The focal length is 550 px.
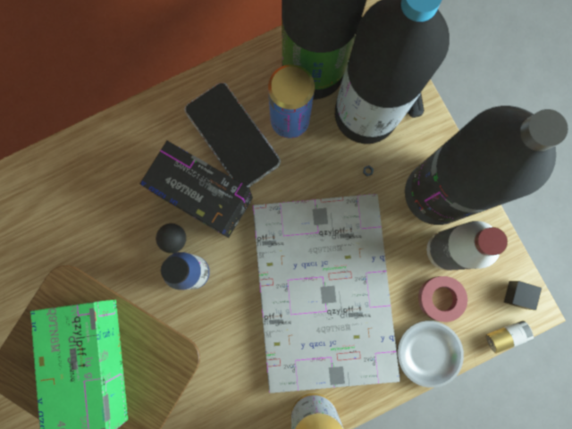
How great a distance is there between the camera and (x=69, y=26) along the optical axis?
0.870 metres

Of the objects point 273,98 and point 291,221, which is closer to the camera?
point 273,98

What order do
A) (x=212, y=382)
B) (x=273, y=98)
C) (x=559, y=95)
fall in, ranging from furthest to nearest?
1. (x=559, y=95)
2. (x=212, y=382)
3. (x=273, y=98)

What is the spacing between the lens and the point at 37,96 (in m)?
1.019

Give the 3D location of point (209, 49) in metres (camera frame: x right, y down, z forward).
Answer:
(-0.165, -0.356, 1.178)

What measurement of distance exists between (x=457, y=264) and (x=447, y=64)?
3.497 feet

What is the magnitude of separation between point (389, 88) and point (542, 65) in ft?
4.025

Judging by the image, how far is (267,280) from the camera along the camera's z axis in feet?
2.330

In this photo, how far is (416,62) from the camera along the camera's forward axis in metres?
0.501

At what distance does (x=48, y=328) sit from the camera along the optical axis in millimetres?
526

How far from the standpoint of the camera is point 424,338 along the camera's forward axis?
0.714 metres

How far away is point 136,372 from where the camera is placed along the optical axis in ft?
1.930

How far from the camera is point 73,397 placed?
1.699 feet

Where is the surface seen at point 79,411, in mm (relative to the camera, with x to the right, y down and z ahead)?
(-197, 188, 516)

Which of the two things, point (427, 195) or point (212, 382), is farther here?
point (212, 382)

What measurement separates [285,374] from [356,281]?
149mm

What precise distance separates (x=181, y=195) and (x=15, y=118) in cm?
58.9

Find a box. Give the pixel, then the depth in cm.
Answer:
[197,189], 66.2 cm
